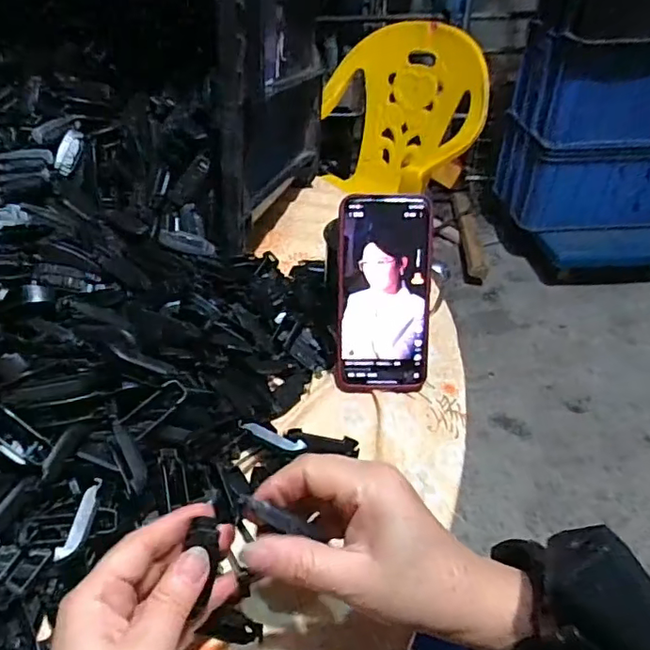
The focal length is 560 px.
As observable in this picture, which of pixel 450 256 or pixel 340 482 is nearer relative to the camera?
pixel 340 482

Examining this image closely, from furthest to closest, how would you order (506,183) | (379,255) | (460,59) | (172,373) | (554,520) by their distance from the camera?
(506,183) → (460,59) → (554,520) → (379,255) → (172,373)

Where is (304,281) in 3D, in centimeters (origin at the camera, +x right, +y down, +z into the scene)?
(-2.3, -4.6, 60.4)

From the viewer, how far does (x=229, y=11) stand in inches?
17.77

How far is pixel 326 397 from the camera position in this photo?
470 mm

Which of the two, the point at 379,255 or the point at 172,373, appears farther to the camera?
the point at 379,255

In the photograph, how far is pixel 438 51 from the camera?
166.8 centimetres

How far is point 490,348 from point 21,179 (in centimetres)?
166.2

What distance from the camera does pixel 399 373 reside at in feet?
1.57

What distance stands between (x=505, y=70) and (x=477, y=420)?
5.171 ft

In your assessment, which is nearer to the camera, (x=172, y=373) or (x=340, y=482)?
(x=340, y=482)

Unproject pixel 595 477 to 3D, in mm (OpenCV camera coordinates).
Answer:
(677, 385, 1419)

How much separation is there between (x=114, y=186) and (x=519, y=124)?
2035mm

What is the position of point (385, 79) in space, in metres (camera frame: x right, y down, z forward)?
(0.184, -0.763, 1.819)

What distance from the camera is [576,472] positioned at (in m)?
1.43

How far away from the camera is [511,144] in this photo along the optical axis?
7.551 ft

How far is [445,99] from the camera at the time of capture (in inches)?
66.85

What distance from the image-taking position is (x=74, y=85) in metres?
0.56

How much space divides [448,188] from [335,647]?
8.355 ft

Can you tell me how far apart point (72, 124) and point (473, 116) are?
1.31 meters

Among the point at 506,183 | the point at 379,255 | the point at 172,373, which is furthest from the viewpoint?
the point at 506,183

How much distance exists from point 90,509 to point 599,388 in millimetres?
1658

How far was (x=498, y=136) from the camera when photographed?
2.50 meters
